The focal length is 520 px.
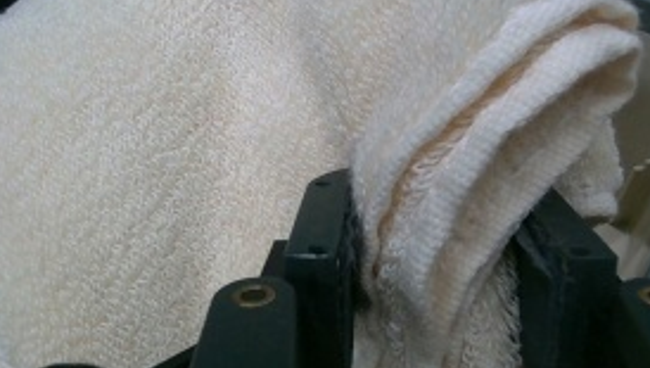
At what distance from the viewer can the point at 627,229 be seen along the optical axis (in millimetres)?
184

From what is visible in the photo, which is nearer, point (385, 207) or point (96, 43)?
point (385, 207)

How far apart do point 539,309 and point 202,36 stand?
0.311 feet

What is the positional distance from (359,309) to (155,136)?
0.227 ft

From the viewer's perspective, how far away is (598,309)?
0.227 ft

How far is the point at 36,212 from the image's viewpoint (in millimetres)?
133

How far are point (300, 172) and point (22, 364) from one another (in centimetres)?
8.2

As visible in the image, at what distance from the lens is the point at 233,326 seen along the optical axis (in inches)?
2.54

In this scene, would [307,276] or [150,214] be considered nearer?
[307,276]

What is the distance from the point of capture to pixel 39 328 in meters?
0.13

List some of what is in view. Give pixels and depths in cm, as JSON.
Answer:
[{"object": "towel", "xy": [176, 74], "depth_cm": 12.7}]

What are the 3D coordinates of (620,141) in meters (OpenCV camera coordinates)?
(0.107, -0.015, 0.175)

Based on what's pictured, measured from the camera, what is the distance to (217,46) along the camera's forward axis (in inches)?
4.85

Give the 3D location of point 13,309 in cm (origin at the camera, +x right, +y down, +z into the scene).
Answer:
(-7.5, 3.0, 13.3)

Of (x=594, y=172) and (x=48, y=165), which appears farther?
(x=48, y=165)

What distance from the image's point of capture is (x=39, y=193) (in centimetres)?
13.3

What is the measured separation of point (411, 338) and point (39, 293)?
0.314 feet

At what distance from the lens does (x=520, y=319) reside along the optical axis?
0.271 ft
